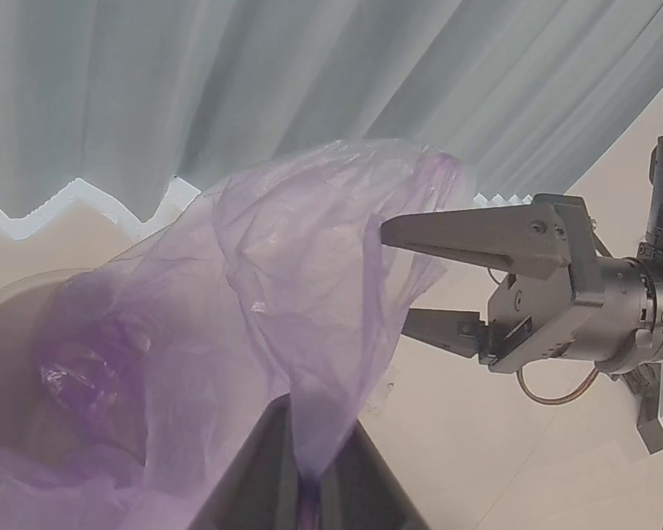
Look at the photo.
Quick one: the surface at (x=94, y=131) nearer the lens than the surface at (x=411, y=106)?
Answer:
yes
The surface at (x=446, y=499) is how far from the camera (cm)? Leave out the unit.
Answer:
57.0
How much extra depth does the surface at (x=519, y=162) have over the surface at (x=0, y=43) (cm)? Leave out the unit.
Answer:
107.3
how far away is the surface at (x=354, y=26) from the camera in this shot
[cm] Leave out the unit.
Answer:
50.9
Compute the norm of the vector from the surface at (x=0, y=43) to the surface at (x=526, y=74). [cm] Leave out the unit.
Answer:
107.3
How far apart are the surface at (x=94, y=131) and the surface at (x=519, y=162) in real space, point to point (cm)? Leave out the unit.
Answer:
141.9
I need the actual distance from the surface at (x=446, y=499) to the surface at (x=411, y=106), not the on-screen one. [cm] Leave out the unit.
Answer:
77.0
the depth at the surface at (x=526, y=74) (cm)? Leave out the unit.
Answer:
79.8
